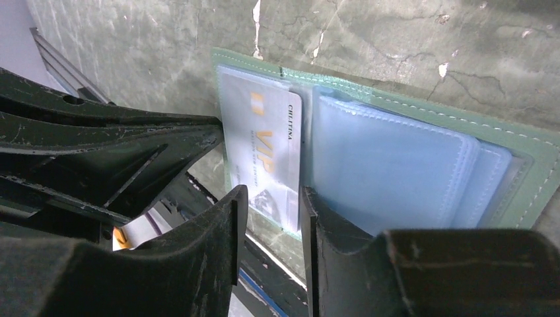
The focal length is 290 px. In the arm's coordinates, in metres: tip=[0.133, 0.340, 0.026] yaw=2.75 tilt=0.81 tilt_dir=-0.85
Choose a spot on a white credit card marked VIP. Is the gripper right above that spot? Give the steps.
White credit card marked VIP: pixel (261, 107)
Spot straight below the gripper: (289, 183)
Error right in the picture: about -0.020 m
Error up in the picture: about 0.040 m
Picture right, in the arm's axes = (cos(yaw), sin(yaw)) = (cos(2.75), sin(2.75)) = (-0.924, 0.382)
Picture up, in the arm's axes = (-sin(yaw), cos(yaw)) = (-0.382, -0.924)
Move = error right * picture right + error up * picture up = -0.020 * (-0.924, 0.382) + 0.040 * (-0.382, -0.924) = (0.003, -0.045) m
Goal = tip + move = (0.133, 0.340) + (0.003, -0.045) = (0.136, 0.295) m
Distance to move = sqrt(0.003^2 + (-0.045)^2) = 0.045 m
Lined up (within 0.02 m)? 0.045 >= 0.02, so no
